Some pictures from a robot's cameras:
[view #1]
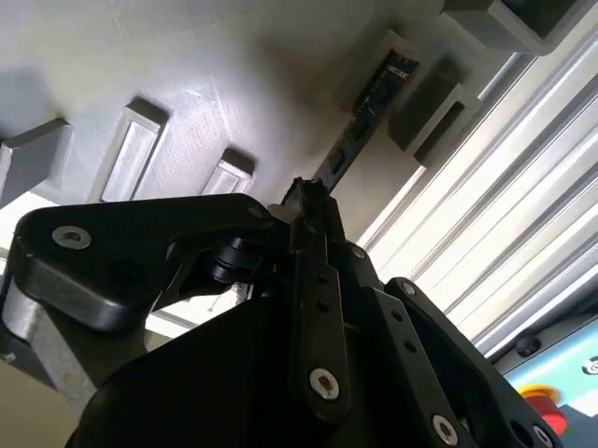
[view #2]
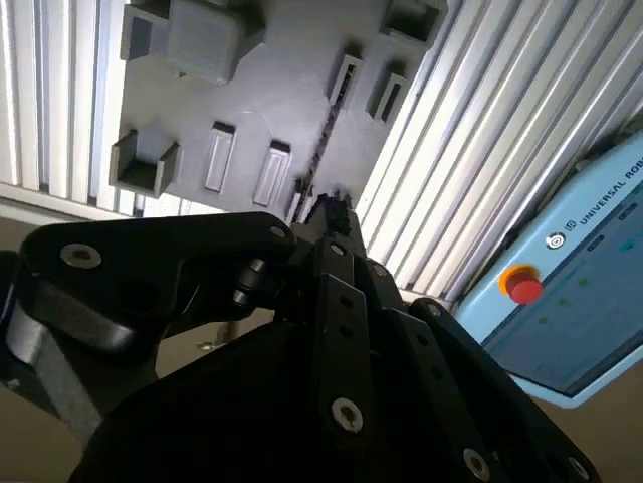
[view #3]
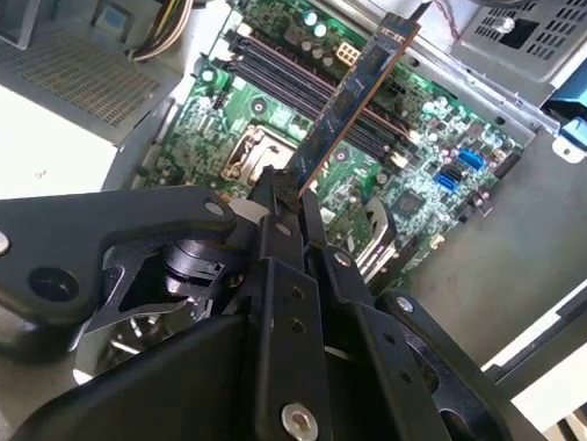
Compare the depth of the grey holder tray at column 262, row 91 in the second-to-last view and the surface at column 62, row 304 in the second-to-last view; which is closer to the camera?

the surface at column 62, row 304 in the second-to-last view

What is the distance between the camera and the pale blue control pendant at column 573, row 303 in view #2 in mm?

399 mm

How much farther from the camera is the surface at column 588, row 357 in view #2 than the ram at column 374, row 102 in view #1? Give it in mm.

287 mm

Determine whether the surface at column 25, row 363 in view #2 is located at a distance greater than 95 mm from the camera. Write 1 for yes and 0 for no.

0

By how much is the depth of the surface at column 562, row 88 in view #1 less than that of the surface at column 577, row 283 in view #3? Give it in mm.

91 mm

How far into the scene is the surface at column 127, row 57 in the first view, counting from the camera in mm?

159 mm

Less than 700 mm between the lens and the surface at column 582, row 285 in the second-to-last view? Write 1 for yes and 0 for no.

1

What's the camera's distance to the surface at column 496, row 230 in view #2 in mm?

385 mm

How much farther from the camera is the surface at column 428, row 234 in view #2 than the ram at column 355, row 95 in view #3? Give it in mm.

238 mm

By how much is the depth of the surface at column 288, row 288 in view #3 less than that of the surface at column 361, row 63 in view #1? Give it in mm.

71 mm

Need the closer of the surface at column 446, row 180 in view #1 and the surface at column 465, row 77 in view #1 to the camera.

the surface at column 465, row 77 in view #1

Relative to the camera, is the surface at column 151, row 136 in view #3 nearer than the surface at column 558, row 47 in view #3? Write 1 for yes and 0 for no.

0

